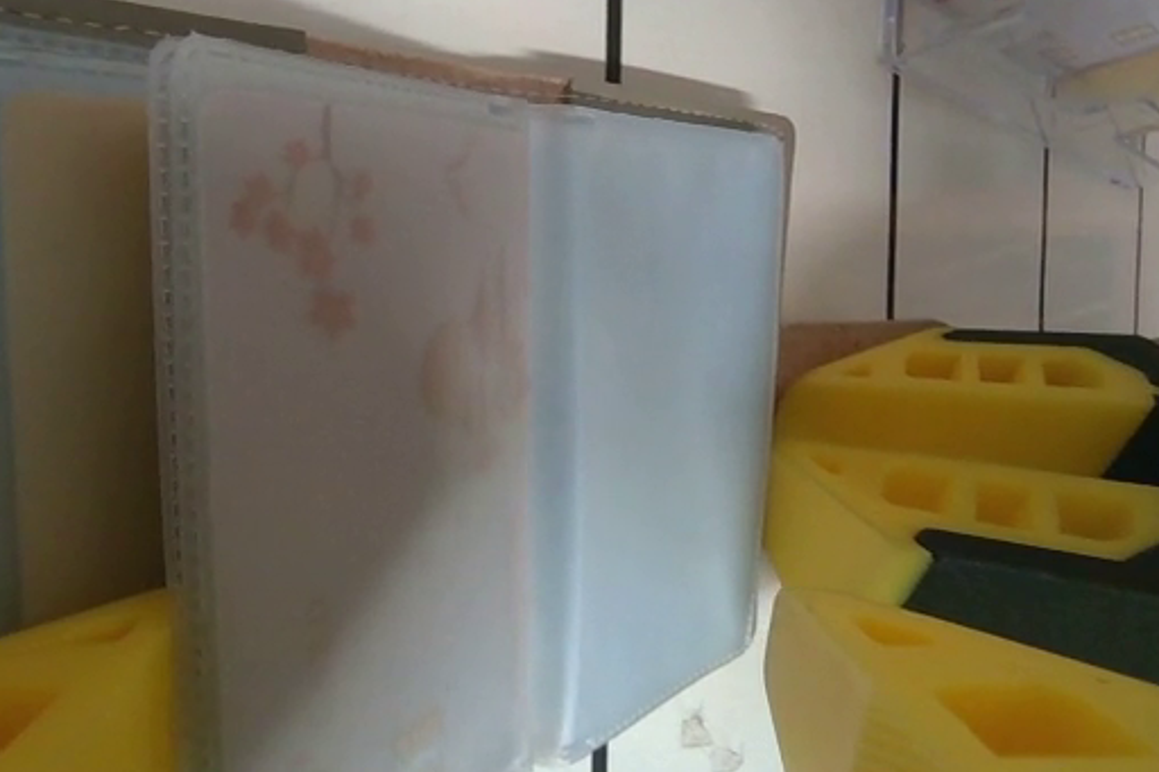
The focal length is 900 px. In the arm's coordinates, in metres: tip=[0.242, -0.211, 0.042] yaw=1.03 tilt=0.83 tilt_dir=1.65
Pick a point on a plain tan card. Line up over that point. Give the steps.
Plain tan card: pixel (84, 367)
Spot straight below the gripper: (423, 595)
Gap right in the picture ≈ -0.033 m
Gap up in the picture ≈ 0.028 m
Picture right, in the arm's axes = (cos(yaw), sin(yaw)) = (cos(1.03), sin(1.03)) = (0.515, 0.857)
Picture up, in the arm's axes = (-sin(yaw), cos(yaw)) = (-0.857, 0.515)
Move = gap right * picture right + gap up * picture up = -0.033 * (0.515, 0.857) + 0.028 * (-0.857, 0.515) = (-0.041, -0.014) m
Goal = tip + move = (0.242, -0.211) + (-0.041, -0.014) = (0.201, -0.225) m
Distance to move = sqrt((-0.041)^2 + (-0.014)^2) = 0.043 m
Lined up before the move (within 0.02 m)? 0.043 >= 0.02, so no
